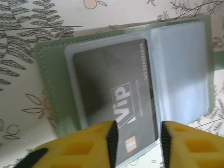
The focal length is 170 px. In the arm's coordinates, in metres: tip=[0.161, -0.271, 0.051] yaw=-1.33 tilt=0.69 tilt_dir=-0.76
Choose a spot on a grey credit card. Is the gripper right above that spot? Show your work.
Grey credit card: at (104, 83)
Where the gripper would land: (116, 113)
Error right in the picture: about -0.008 m
Error up in the picture: about 0.022 m
Picture right, in the arm's axes = (cos(yaw), sin(yaw)) = (cos(-1.33), sin(-1.33)) = (0.238, -0.971)
Picture up, in the arm's axes = (-sin(yaw), cos(yaw)) = (0.971, 0.238)
Move = error right * picture right + error up * picture up = -0.008 * (0.238, -0.971) + 0.022 * (0.971, 0.238) = (0.019, 0.013) m
New position = tip + move = (0.161, -0.271) + (0.019, 0.013) = (0.180, -0.258) m
Distance to move = sqrt(0.019^2 + 0.013^2) = 0.023 m
Lined up (within 0.02 m)? 0.023 >= 0.02, so no
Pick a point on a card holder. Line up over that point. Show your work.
Card holder: at (49, 83)
Where the gripper would land: (116, 113)
Error right in the picture: about -0.038 m
Error up in the picture: about 0.024 m
Picture right, in the arm's axes = (cos(yaw), sin(yaw)) = (cos(-1.33), sin(-1.33)) = (0.238, -0.971)
Picture up, in the arm's axes = (-sin(yaw), cos(yaw)) = (0.971, 0.238)
Move = error right * picture right + error up * picture up = -0.038 * (0.238, -0.971) + 0.024 * (0.971, 0.238) = (0.014, 0.043) m
New position = tip + move = (0.161, -0.271) + (0.014, 0.043) = (0.175, -0.228) m
Distance to move = sqrt(0.014^2 + 0.043^2) = 0.045 m
Lined up to begin with (within 0.02 m)? 0.045 >= 0.02, so no
